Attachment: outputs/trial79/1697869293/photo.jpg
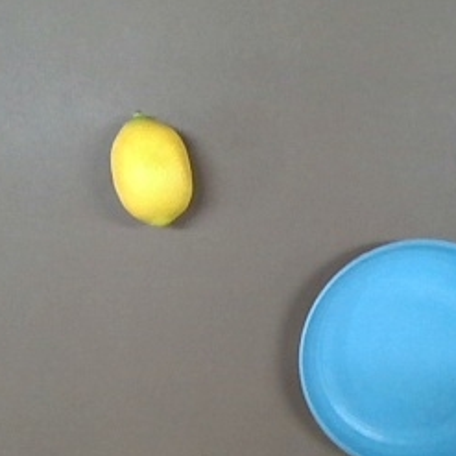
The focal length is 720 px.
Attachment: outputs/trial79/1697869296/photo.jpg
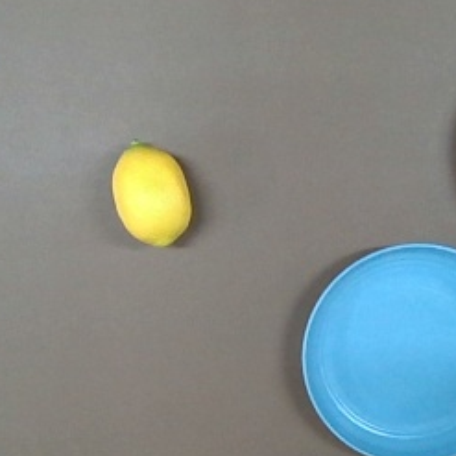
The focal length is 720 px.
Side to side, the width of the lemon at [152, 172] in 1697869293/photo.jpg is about 2.5 inches.
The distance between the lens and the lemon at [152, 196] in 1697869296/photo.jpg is 22.8 inches.
